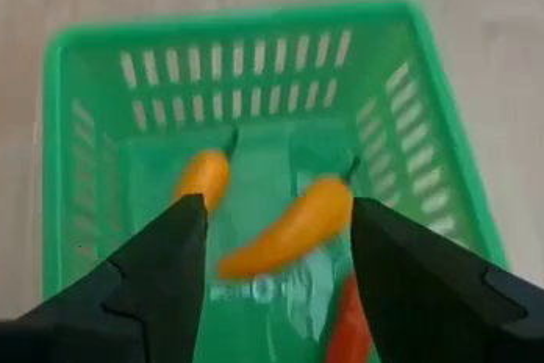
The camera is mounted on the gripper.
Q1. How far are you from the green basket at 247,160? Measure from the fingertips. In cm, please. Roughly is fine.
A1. 8 centimetres.

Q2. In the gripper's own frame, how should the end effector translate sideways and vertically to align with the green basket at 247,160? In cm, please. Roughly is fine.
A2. Left: 1 centimetre; down: 2 centimetres.

